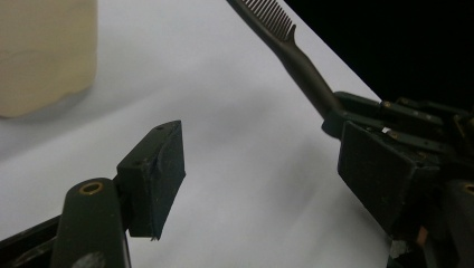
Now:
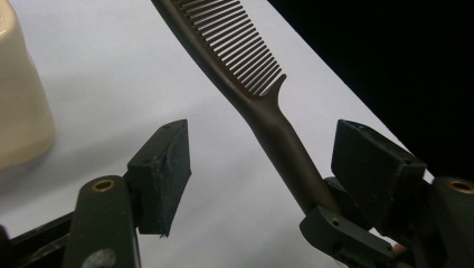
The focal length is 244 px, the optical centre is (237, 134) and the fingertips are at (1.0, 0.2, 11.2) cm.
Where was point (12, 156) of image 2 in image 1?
[70, 86]
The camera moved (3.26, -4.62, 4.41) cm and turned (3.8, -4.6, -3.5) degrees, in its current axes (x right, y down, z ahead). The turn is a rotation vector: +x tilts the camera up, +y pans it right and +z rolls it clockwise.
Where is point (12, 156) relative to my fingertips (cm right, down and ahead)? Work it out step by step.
In image 1: (70, 86)
Lens distortion: small
Corrected for the turn = (70, 86) rotated by (-3.8, 4.6, 3.5) degrees = (102, 96)
Shift in x = 102 − 12 = 90 px
Pixels from centre = 102 − 237 = -135 px
Depth = (focal length × move right − pixels from centre × move ahead) ÷ shift = (244 × 3.26 − (-135) × 4.41) ÷ 90 = (795.44 − (-595.35)) ÷ 90 = 1390.79 ÷ 90 = 15.5 cm
Right of the camera = (x − centre x) × depth ÷ focal length = (12 − 237) × 15.5 ÷ 244 = -14.3 cm
Down from the camera = (y − centre y) × depth ÷ focal length = (156 − 134) × 15.5 ÷ 244 = 1.4 cm
From the fingertips = (right, down, depth) − fingertips = (-14.3, 1.4, 15.5) − (1.0, 0.2, 11.2) = (-15.3, 1.2, 4.3) cm
Between the fingers? no
